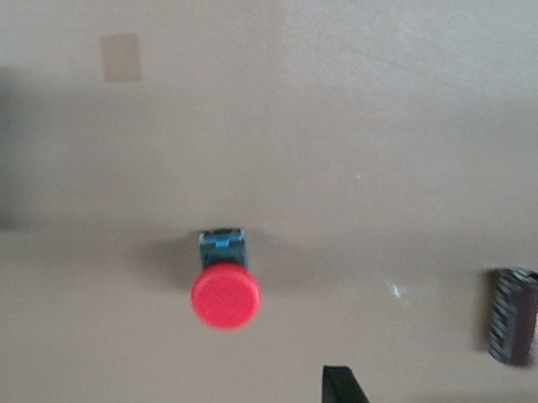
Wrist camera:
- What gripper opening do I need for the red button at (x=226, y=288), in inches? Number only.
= 1.5
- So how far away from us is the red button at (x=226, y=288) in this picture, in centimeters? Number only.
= 30.4
